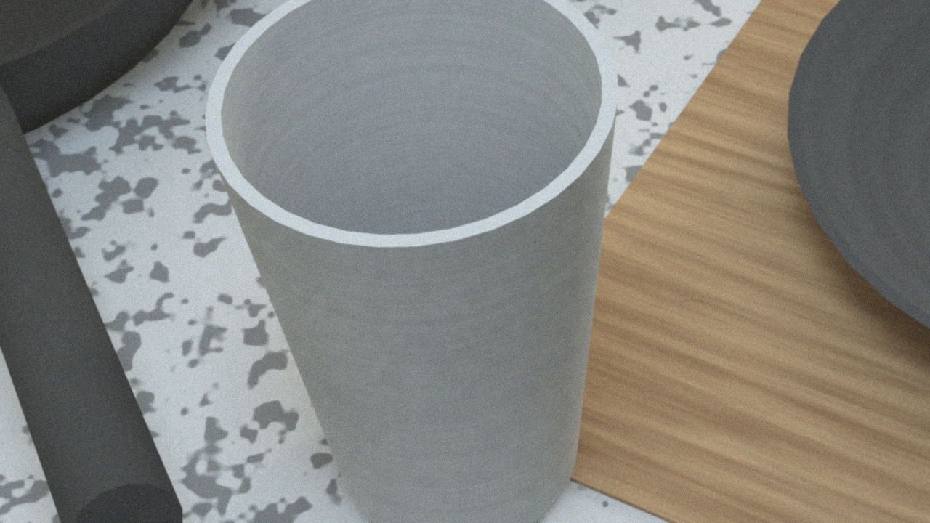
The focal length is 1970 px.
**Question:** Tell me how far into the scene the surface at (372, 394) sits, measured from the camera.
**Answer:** ~39.0 cm

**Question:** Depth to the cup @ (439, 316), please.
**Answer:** ~36.5 cm

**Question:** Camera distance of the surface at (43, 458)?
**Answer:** ~38.3 cm

